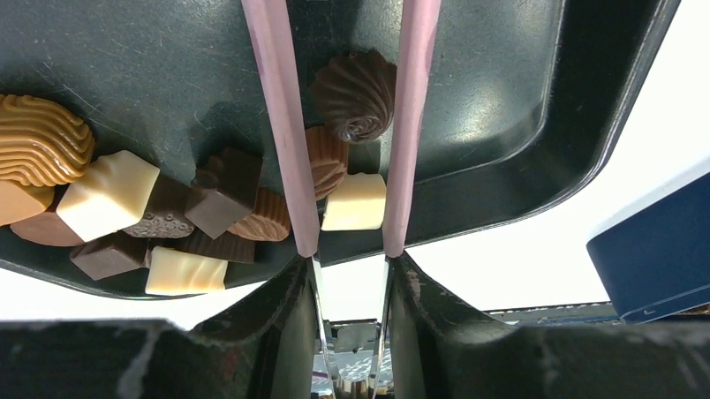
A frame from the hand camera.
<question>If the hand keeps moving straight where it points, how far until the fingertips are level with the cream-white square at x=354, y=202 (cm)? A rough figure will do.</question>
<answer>About 2 centimeters.</answer>
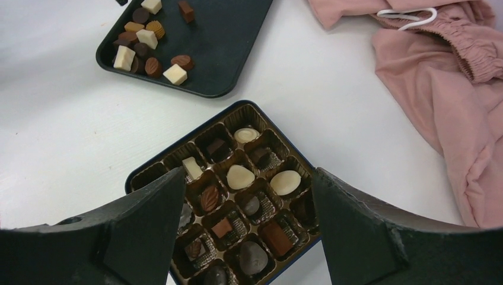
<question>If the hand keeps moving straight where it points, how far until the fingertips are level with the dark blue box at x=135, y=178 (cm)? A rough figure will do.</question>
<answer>About 7 centimeters.</answer>
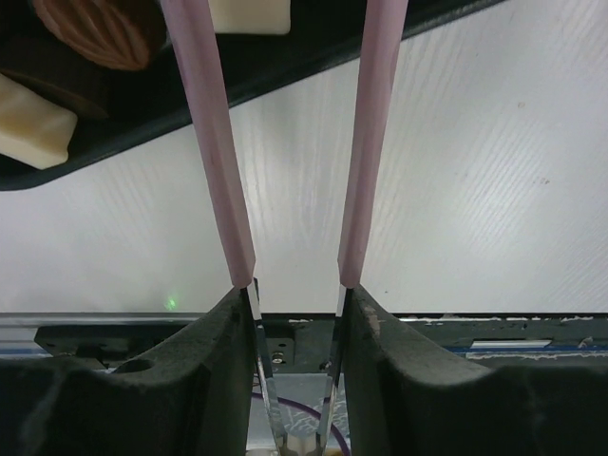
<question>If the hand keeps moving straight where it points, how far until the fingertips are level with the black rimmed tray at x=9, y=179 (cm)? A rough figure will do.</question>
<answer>About 3 centimeters.</answer>
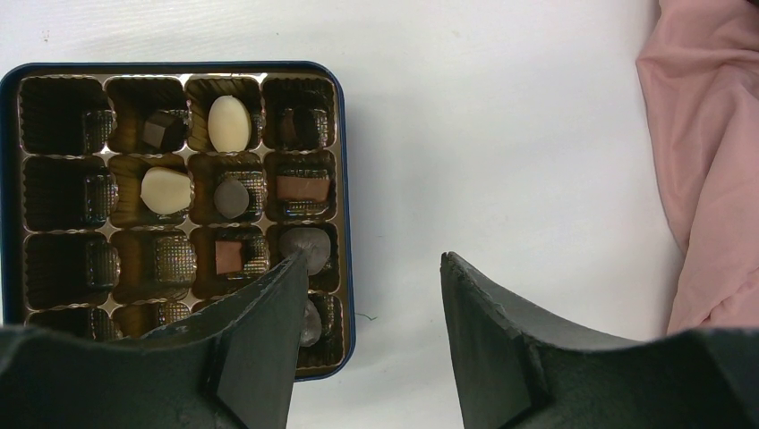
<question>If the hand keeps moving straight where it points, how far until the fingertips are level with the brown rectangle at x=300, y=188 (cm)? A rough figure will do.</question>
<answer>About 9 centimeters.</answer>
